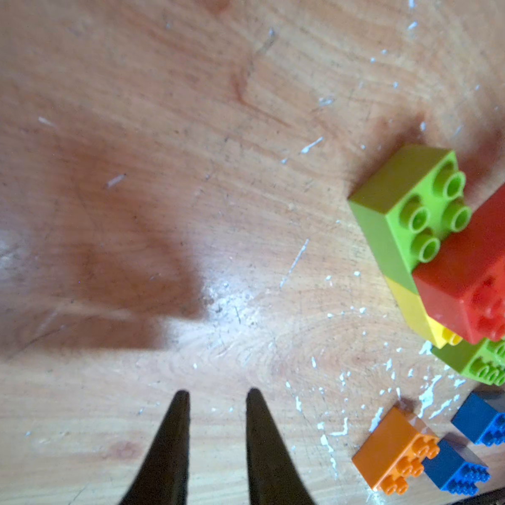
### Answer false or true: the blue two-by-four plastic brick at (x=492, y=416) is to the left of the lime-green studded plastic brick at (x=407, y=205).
false

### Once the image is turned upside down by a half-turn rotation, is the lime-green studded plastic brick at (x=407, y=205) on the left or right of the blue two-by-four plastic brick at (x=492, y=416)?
right

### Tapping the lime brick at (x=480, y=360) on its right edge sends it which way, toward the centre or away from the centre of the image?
toward the centre

